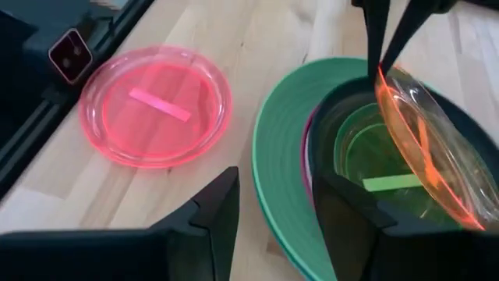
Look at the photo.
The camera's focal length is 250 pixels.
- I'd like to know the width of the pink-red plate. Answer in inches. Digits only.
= 6.4
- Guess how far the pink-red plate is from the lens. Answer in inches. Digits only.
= 11.1
